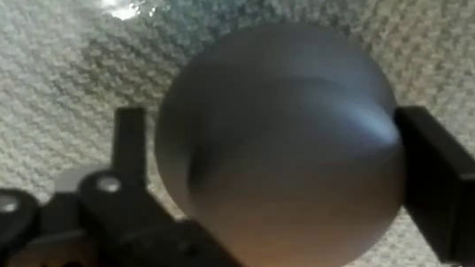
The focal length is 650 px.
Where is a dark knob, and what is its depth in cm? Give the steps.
Position in the image: (281, 161)
Edges: (158, 169), (398, 134)
Apparent size = √((398 − 158)² + (169 − 134)²) = 243 px
Actual size ≈ 5.6 cm
Distance = focal length × actual size ÷ apparent size = 650 × 5.6 ÷ 243 = 15.0 cm
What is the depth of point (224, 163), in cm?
14.2
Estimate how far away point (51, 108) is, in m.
0.197
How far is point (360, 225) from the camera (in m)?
0.145
